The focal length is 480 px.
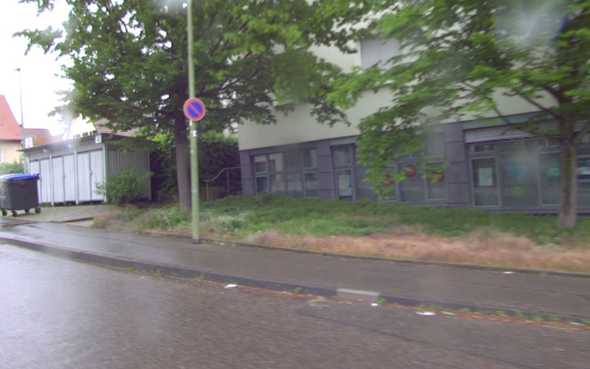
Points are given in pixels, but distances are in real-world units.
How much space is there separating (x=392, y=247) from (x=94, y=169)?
11416 millimetres

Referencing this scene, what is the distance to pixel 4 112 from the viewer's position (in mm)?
46659

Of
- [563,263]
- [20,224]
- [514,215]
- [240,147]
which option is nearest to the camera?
[563,263]

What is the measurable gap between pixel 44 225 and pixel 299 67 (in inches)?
333

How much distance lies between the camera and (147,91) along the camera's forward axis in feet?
33.0

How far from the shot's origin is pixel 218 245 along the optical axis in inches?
345

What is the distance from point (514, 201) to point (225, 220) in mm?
6898

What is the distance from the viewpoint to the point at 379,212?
11.7 m

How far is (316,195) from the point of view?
15175 millimetres

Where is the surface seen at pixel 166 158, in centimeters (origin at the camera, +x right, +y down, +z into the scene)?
(-452, -88, 1638)

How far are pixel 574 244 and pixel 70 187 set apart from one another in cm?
1498

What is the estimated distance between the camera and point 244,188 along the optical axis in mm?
16178

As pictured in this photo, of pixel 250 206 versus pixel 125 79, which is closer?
pixel 125 79

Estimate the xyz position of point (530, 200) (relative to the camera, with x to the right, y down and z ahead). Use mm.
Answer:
(5397, 341, 11470)

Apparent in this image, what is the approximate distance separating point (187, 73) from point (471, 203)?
7486 millimetres

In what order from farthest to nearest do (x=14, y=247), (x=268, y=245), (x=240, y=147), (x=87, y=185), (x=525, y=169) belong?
(x=240, y=147) > (x=87, y=185) > (x=525, y=169) > (x=14, y=247) > (x=268, y=245)

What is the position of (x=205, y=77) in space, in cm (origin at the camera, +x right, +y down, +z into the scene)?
(-193, -222, 999)

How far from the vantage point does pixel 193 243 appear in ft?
30.0

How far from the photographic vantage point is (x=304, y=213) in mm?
11553

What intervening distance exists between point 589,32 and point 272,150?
10216 mm

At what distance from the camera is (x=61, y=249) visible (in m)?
8.81

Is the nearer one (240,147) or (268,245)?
(268,245)

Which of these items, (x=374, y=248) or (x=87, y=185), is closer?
(x=374, y=248)
